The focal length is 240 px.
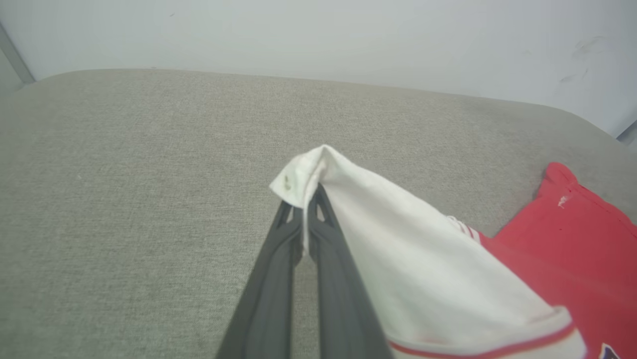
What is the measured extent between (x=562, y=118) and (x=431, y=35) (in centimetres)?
32.4

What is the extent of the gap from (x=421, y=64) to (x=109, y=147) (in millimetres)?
652

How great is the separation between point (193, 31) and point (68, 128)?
0.361m

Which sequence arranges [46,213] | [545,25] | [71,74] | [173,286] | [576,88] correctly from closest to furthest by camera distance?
[173,286] < [46,213] < [71,74] < [545,25] < [576,88]

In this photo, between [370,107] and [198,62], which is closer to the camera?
[370,107]

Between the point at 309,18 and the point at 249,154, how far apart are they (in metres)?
0.410

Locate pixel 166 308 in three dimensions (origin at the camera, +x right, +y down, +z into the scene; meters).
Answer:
(-0.094, 0.087, 0.150)

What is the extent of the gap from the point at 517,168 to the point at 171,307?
389 mm

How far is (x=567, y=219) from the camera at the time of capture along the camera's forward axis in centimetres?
24.4

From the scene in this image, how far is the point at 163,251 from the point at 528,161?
16.70 inches

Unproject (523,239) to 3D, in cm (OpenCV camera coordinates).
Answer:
(19.5, 6.5, 22.4)

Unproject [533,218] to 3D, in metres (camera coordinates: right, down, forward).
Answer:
(0.220, 0.048, 0.241)

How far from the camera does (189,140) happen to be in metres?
0.260

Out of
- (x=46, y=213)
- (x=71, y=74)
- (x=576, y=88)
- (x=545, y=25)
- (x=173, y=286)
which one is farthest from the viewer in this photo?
(x=576, y=88)

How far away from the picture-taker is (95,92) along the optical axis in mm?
319

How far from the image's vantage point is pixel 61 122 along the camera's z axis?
0.863 ft

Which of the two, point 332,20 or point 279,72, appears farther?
point 279,72

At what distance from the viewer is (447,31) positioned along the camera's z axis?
1.870ft

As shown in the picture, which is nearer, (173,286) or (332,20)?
(173,286)

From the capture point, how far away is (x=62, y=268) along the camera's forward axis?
156mm

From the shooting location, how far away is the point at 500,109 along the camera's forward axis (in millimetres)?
438

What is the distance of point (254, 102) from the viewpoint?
34.0cm

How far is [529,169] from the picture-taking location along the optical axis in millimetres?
305
